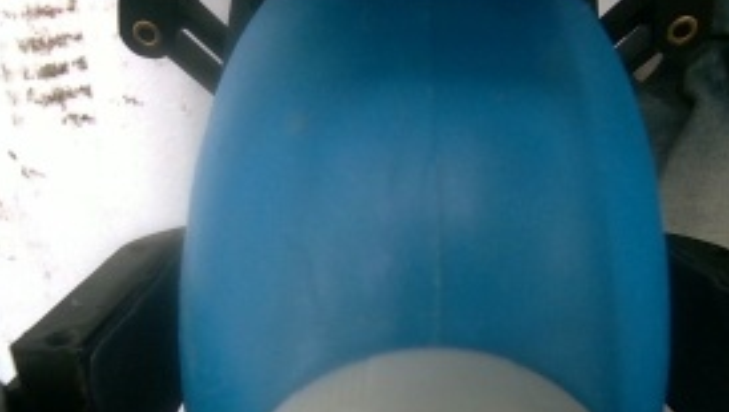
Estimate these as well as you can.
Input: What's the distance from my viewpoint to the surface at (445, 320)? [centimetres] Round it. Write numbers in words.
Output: seven centimetres
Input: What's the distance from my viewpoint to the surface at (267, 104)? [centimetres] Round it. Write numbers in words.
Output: seven centimetres
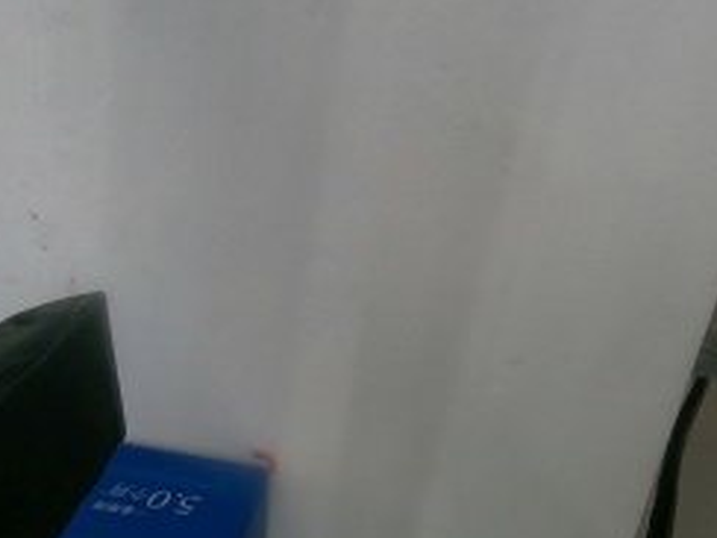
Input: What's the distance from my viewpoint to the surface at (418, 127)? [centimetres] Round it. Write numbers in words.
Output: twenty centimetres
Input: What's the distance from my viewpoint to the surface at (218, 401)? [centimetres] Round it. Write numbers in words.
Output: twenty-four centimetres
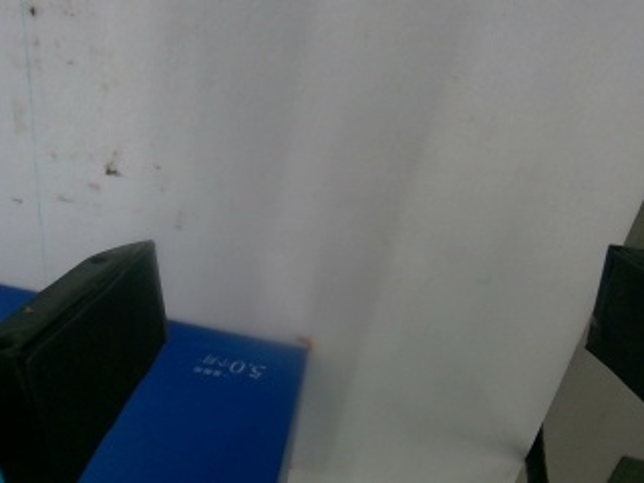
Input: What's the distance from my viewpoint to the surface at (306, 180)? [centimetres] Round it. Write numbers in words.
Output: twenty-one centimetres
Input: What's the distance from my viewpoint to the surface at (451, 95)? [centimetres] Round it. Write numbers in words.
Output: nineteen centimetres
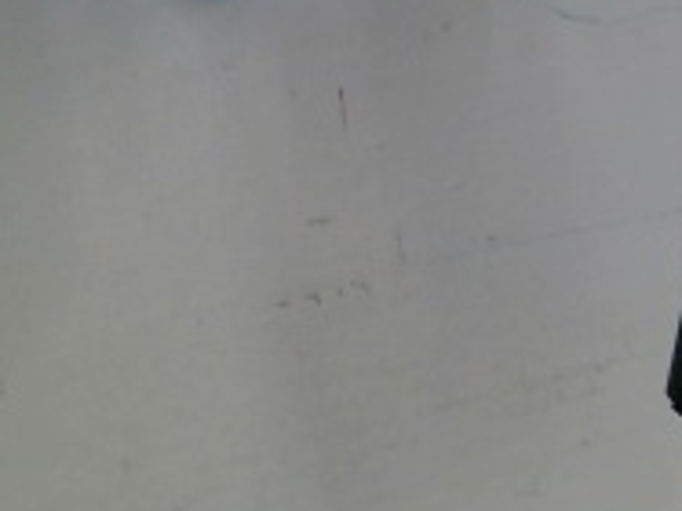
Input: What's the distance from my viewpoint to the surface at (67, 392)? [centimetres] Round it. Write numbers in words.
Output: twenty-eight centimetres
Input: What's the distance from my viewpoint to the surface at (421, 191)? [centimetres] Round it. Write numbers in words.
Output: twenty-eight centimetres
